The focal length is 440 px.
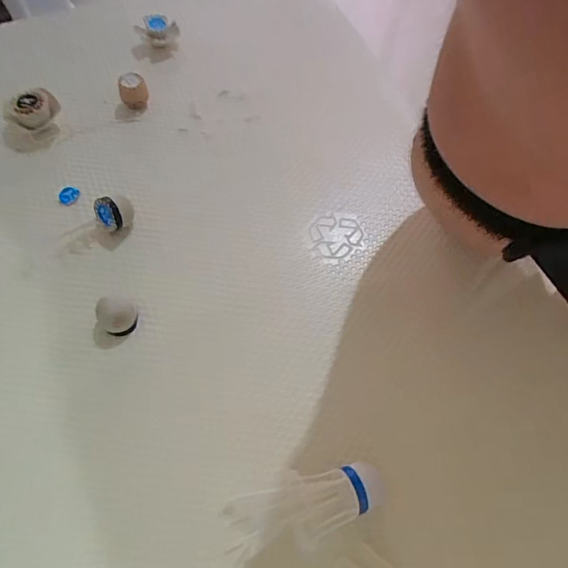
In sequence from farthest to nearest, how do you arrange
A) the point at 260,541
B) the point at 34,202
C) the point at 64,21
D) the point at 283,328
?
the point at 64,21, the point at 34,202, the point at 283,328, the point at 260,541

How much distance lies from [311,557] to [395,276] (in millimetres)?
194

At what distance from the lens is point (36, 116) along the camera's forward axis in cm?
36.3

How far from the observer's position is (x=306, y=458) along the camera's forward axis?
0.272 meters

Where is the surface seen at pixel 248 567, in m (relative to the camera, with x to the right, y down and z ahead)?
(-0.020, 0.159, 0.246)

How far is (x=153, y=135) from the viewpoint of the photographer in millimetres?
386

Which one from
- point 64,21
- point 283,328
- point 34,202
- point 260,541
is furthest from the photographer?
point 64,21

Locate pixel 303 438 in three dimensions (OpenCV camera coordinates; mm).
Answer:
(12, 98, 279)

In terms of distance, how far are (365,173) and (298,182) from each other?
0.058 m

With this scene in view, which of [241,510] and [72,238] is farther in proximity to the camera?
[72,238]

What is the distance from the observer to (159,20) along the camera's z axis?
414mm

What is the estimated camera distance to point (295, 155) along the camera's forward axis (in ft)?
1.264

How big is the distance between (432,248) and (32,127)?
343 millimetres

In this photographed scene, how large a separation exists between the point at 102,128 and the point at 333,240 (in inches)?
8.95

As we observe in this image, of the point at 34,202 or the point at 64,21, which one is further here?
the point at 64,21

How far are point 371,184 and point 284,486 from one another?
24.6cm

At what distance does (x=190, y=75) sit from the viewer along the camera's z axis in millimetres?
424

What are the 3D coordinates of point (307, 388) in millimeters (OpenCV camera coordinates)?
(15, 70, 293)

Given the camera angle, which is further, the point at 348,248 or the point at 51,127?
the point at 51,127

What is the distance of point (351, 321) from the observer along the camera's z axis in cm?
31.6

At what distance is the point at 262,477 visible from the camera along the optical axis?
0.266 m

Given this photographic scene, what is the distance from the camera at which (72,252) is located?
328 mm

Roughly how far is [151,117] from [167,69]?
6.4cm
